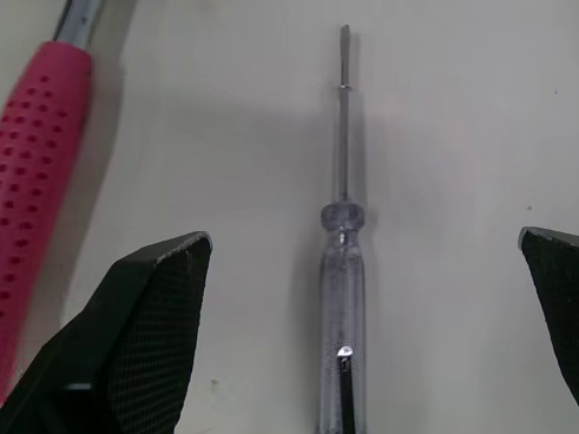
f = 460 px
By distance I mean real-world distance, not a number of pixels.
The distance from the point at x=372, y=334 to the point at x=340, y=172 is 4.9 centimeters.
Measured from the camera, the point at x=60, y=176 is 13.6 centimeters away.
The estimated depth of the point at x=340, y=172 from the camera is 14.3 centimeters.
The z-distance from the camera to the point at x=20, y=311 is 12.9 centimeters.
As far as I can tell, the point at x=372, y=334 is 13.2 centimeters from the camera.
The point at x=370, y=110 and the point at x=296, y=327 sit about 7.2 centimeters from each other.
